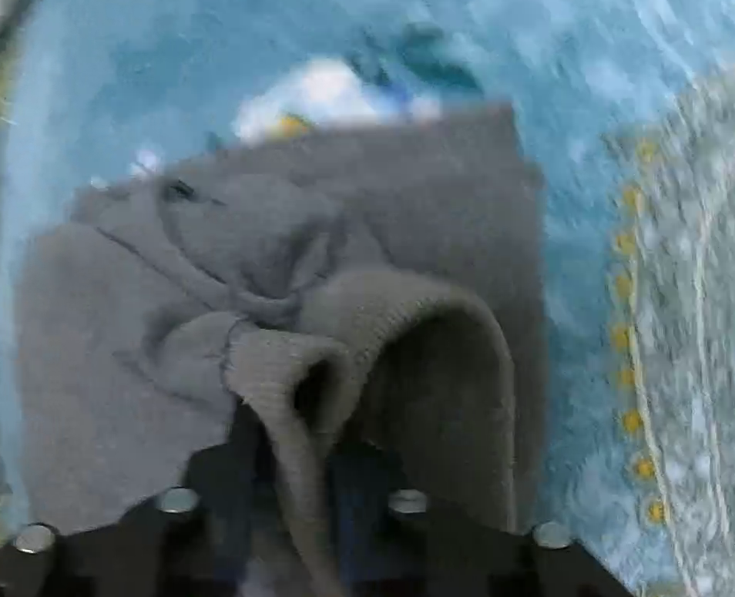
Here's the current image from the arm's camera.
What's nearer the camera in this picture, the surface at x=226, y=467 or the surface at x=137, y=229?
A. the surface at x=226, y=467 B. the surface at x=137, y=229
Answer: A. the surface at x=226, y=467
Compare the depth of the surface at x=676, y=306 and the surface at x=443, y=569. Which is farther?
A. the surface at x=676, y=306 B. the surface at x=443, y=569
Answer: A. the surface at x=676, y=306
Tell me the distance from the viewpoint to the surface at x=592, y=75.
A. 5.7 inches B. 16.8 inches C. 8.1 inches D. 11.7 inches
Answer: A. 5.7 inches
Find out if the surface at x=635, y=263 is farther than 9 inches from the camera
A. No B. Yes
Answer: A. No
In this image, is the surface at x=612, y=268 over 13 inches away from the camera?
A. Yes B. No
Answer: B. No
